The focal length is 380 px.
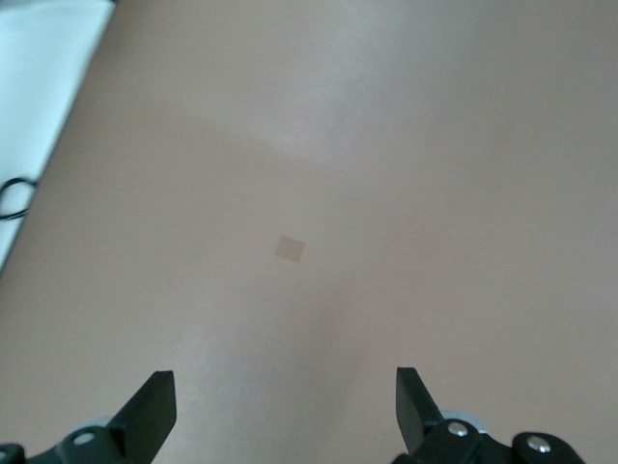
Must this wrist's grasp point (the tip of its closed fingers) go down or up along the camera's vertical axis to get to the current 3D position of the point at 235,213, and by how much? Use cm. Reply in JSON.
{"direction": "up", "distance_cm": 8.9}

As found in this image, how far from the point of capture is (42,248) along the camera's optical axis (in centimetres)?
42.4

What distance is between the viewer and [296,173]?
42.8cm

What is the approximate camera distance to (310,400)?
0.447 m

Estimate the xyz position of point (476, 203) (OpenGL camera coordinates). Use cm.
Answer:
(19.3, 3.8, -43.7)

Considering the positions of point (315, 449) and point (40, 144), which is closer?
point (40, 144)

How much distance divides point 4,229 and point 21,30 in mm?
206

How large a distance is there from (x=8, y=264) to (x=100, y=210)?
123 millimetres

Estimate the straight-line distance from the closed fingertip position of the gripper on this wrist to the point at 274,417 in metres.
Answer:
0.324

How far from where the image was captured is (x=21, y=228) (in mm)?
421

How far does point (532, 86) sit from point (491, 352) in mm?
316

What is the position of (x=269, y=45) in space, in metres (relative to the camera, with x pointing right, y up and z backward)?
(-0.047, 0.213, -0.416)

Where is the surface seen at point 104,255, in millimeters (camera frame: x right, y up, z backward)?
(-238, -22, -427)

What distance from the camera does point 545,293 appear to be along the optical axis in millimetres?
447

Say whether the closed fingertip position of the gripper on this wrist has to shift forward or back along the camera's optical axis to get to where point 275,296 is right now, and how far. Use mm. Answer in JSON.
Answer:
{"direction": "forward", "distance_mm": 273}

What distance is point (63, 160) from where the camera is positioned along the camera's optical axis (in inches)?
16.45

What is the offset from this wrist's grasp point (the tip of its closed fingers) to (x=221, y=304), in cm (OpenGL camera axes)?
(-9.5, -1.7, -27.1)

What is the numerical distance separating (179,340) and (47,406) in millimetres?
174

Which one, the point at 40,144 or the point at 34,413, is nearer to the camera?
the point at 40,144

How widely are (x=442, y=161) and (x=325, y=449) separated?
371mm

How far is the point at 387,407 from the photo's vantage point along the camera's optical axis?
45.1 cm

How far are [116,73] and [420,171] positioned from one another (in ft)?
1.180

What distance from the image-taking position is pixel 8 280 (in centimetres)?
42.5

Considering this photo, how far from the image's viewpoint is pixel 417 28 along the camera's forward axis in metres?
0.420

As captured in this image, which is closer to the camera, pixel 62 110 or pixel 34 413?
pixel 62 110
